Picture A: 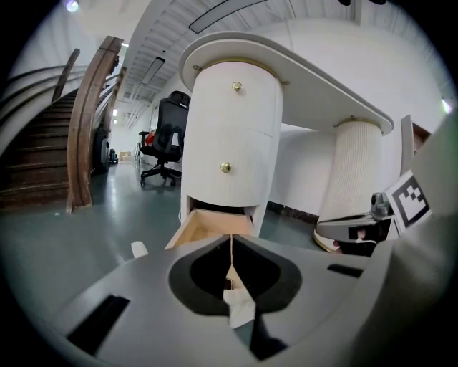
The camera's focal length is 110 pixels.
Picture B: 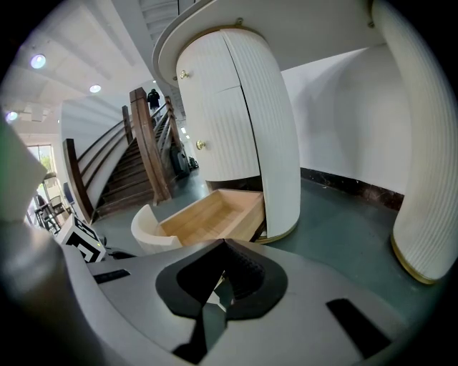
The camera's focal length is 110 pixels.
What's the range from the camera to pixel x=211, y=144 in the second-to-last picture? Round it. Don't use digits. eleven inches
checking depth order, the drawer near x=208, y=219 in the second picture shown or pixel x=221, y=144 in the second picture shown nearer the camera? pixel x=221, y=144 in the second picture shown
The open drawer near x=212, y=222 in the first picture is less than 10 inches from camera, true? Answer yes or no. no
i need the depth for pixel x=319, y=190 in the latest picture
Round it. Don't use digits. twenty-two inches
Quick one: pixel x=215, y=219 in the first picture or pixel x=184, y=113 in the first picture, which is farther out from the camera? pixel x=184, y=113 in the first picture
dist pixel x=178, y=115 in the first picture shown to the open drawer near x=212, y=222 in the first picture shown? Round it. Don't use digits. fifty-four inches
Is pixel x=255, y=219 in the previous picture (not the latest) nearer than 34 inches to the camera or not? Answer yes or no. yes
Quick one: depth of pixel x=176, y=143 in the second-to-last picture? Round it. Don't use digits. forty-nine inches
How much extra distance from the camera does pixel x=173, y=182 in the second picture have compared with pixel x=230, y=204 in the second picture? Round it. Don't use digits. sixty-four inches
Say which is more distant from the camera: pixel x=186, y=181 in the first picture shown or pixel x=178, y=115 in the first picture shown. pixel x=178, y=115 in the first picture shown
